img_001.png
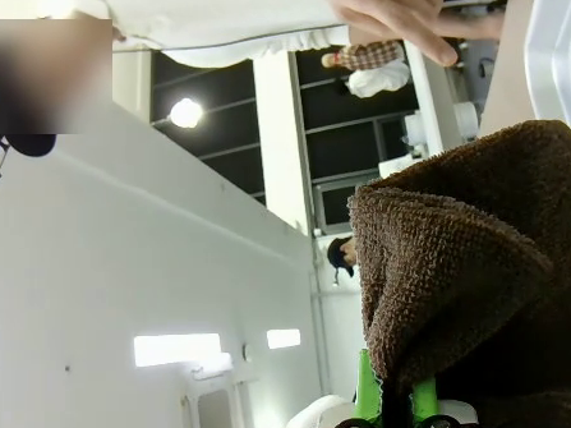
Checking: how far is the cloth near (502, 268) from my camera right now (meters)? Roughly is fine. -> Around 0.1 m.
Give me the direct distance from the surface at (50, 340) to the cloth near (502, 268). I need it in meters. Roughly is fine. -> approx 2.2 m
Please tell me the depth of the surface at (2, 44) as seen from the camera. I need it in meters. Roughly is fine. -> Approximately 0.5 m.
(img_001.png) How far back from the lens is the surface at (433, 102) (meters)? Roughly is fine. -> Roughly 2.0 m.
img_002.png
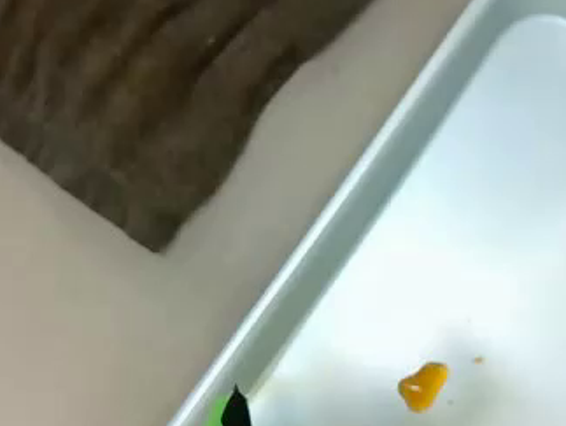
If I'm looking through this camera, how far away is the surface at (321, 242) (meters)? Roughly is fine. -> It's about 0.2 m away.
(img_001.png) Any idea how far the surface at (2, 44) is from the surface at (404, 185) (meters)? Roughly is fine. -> roughly 0.6 m
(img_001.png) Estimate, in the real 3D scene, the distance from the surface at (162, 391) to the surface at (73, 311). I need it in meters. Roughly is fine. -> They're about 0.9 m apart.
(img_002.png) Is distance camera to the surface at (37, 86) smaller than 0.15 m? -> No
